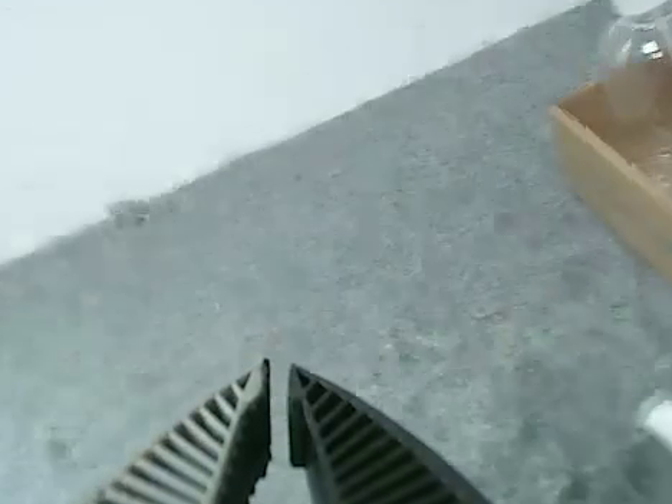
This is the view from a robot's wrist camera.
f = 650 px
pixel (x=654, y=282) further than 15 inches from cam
no
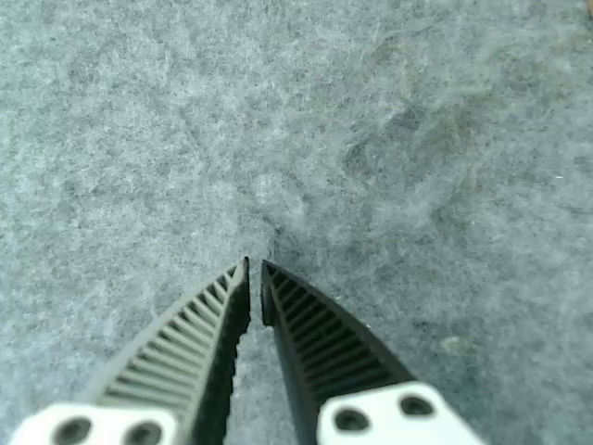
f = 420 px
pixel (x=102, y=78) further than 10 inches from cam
no
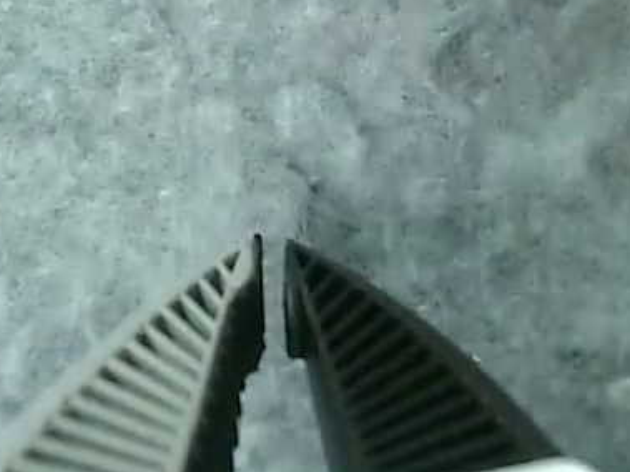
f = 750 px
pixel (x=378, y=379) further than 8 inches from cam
no
